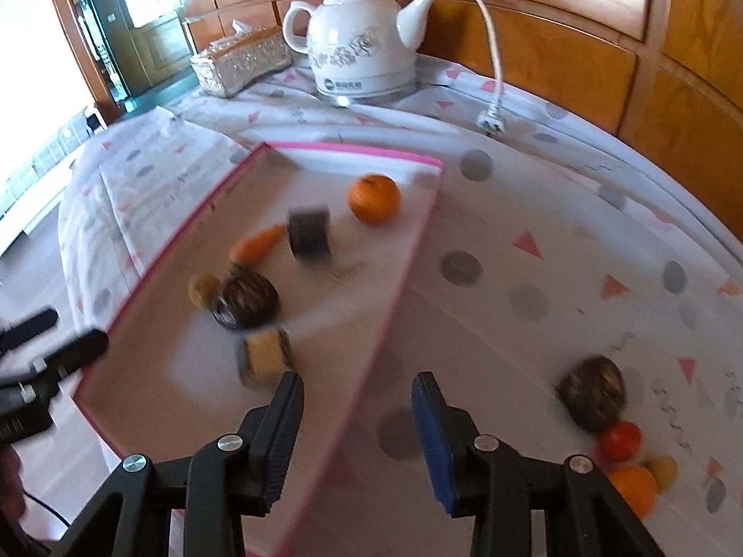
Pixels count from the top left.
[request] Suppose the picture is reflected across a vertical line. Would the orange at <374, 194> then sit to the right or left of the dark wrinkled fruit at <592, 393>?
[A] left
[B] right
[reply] [B] right
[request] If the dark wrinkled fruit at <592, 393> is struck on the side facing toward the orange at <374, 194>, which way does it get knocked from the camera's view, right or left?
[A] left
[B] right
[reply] [B] right
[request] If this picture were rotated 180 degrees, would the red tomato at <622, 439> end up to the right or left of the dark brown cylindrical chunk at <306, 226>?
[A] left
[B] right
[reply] [A] left
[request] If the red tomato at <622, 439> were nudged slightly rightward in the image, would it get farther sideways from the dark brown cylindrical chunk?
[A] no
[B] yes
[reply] [B] yes
